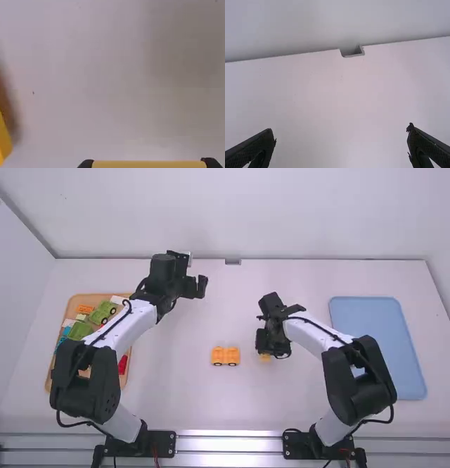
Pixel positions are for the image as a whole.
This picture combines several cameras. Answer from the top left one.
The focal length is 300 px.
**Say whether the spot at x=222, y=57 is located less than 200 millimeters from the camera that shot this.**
Yes

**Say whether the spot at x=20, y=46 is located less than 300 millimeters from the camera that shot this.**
Yes

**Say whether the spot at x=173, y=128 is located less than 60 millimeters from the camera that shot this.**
No

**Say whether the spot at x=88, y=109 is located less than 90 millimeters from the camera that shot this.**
No

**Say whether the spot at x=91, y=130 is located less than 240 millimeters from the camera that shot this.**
Yes

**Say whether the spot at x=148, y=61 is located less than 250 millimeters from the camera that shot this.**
Yes

